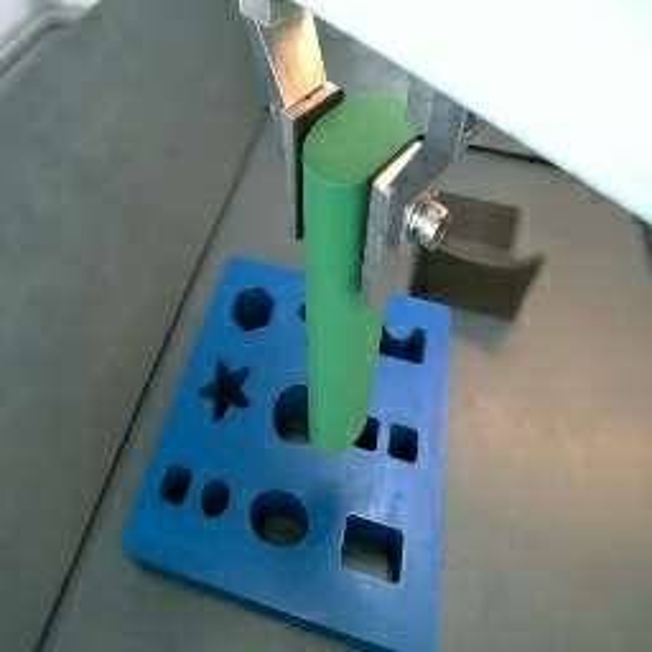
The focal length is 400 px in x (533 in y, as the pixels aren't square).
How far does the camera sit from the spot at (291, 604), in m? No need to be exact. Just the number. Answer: 0.27
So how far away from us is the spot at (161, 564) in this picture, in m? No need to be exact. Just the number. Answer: 0.29
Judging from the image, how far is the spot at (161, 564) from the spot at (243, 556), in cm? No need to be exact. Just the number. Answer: 6
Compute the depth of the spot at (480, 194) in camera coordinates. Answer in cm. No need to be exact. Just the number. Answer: 54
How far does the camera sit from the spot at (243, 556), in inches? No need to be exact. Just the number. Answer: 11
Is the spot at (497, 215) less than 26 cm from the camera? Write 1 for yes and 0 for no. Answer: 0
